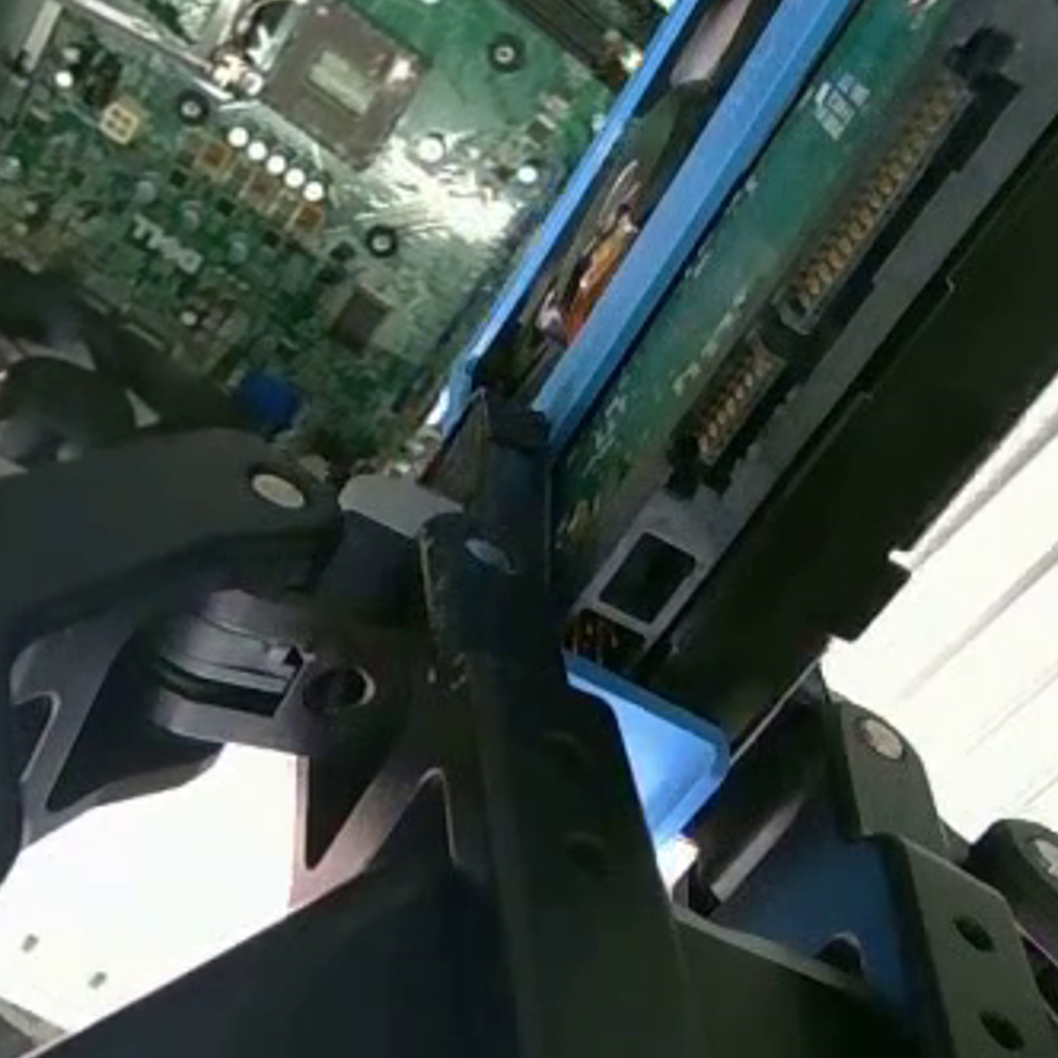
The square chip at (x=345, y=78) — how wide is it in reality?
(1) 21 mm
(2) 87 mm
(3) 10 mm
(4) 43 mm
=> (4) 43 mm
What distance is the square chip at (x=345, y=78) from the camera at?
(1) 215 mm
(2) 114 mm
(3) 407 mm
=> (3) 407 mm
